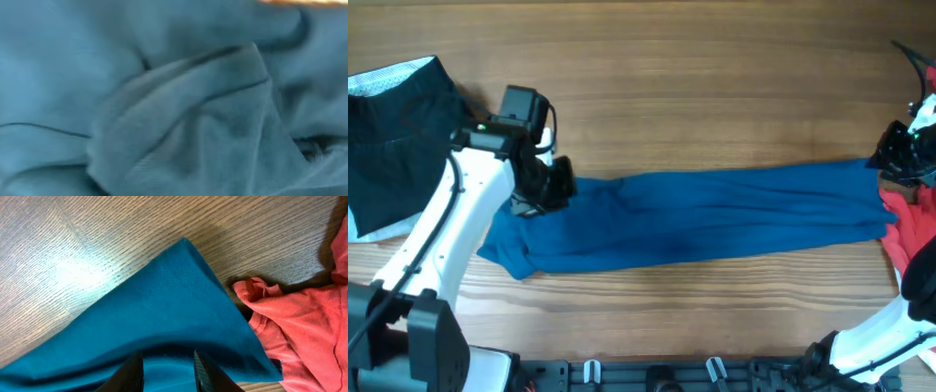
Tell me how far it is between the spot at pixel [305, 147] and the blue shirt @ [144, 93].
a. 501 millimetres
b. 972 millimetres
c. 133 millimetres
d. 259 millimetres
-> c
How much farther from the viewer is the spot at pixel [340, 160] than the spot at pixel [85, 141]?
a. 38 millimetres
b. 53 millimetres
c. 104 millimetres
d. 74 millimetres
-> b
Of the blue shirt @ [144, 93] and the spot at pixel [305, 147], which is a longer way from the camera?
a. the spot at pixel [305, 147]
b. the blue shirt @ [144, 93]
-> a
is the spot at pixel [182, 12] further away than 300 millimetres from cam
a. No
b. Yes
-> a
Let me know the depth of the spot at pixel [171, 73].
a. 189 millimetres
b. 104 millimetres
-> a
